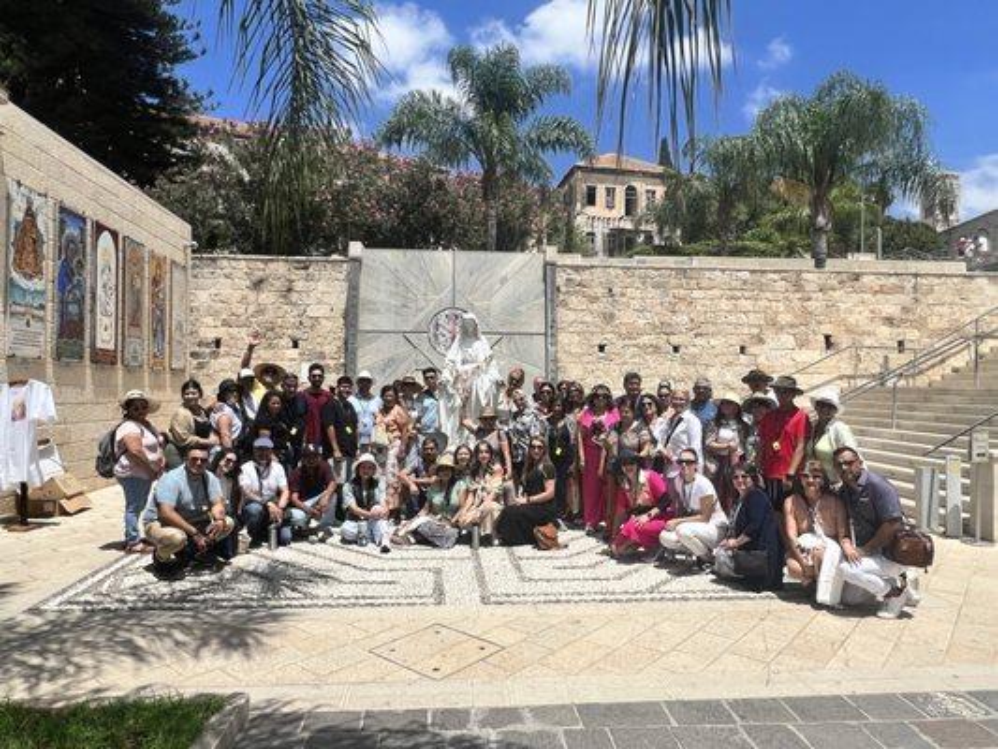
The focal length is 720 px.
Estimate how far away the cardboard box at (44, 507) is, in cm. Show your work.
Edge pixels: (29, 508), (58, 508)
True span ≈ 34.3 cm
Span in pixels = 58 − 29 = 29 px
Depth = focal length × true span ÷ span in pixels = 720 × 34.3 ÷ 29 = 851.6 cm
